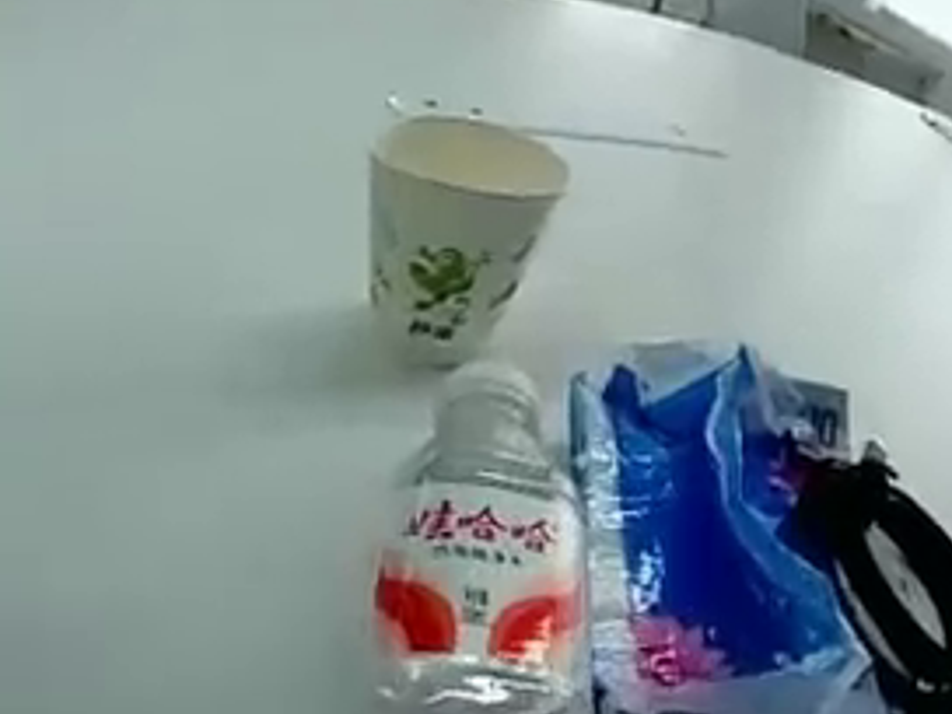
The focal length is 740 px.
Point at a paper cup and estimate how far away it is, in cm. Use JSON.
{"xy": [463, 236], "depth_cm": 24.1}
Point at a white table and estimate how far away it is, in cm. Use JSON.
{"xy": [92, 295], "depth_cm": 27.6}
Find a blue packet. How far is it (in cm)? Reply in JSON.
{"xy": [705, 547], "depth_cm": 21.0}
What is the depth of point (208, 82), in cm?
45.8
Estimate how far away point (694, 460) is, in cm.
23.2
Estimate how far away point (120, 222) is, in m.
0.316
